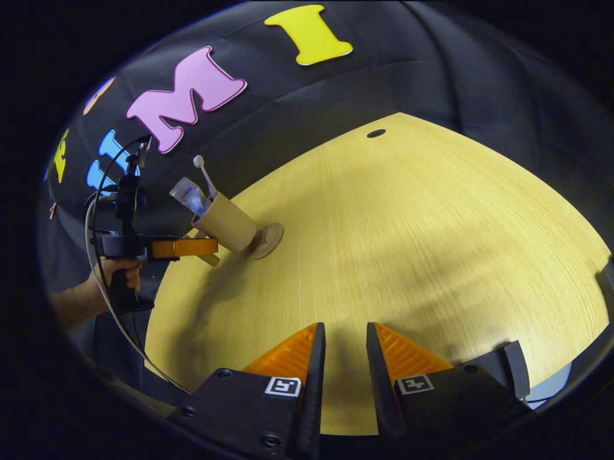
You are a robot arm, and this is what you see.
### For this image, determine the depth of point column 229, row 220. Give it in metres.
0.318 metres

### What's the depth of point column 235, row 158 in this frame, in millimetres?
615 millimetres

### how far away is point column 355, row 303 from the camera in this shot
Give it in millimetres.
197 millimetres

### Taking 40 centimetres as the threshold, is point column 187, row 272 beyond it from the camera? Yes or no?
yes

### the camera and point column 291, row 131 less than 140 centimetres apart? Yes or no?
yes

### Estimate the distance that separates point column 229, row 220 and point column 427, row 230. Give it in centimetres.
28.6 centimetres

